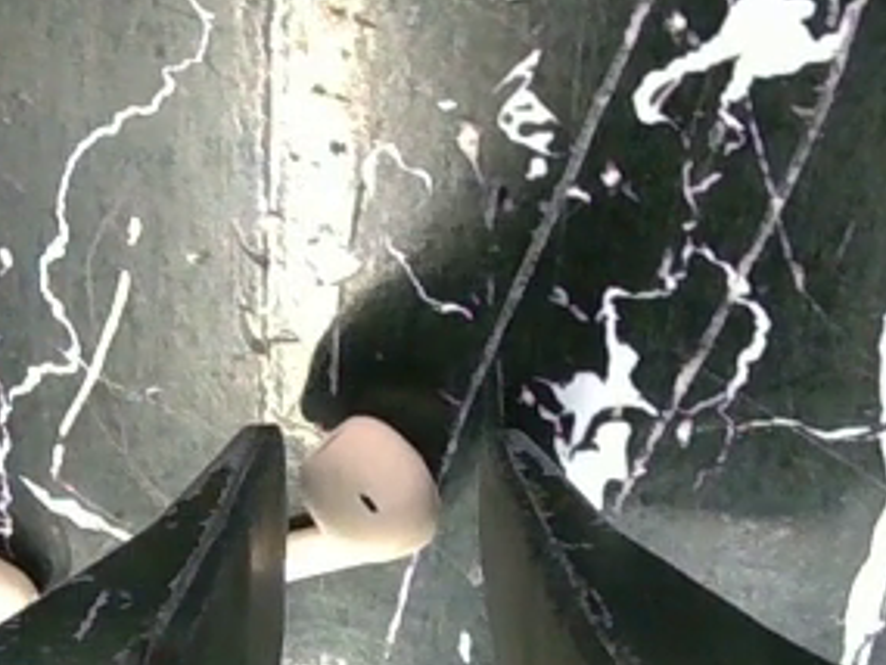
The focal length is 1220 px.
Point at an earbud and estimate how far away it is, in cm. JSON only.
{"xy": [365, 480], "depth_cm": 15.1}
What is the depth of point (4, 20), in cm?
14.9
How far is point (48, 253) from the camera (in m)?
0.160
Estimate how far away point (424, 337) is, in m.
0.149
